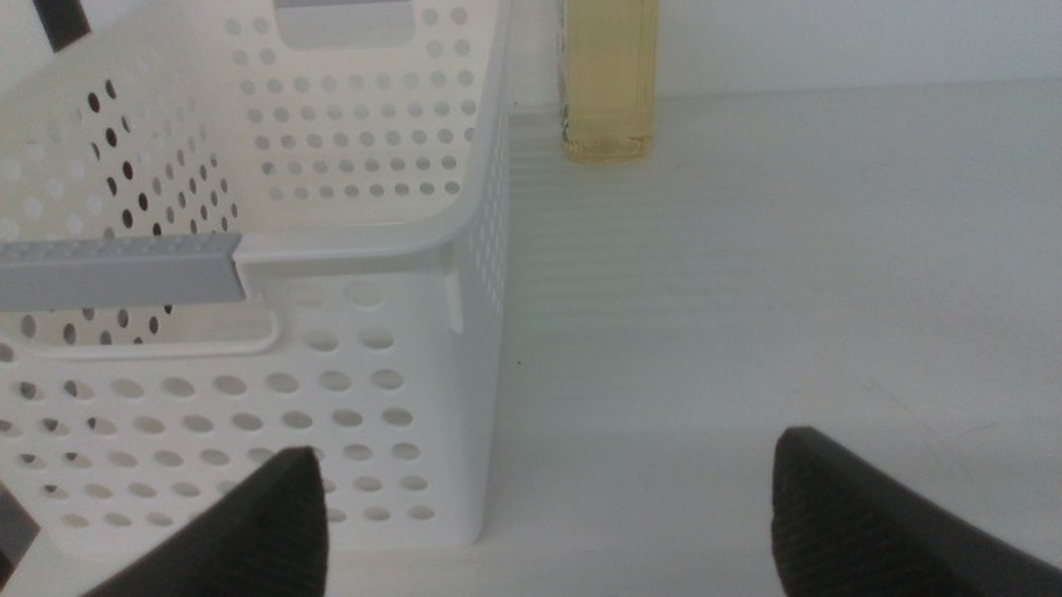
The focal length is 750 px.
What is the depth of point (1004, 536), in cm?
26.0
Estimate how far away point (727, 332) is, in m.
0.37
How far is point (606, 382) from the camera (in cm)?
34.4
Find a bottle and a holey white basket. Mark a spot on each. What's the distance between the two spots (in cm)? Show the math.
Bottle: at (606, 43), depth ≈ 48.7 cm
Holey white basket: at (292, 329), depth ≈ 20.3 cm
Offset in the image plane ≈ 20.7 cm
Depth offset = 48.7 - 20.3 = 28.4 cm
Total distance = √(offset in the image plane² + depth offset²) = √(20.7² + 28.4²) = 35.1 cm
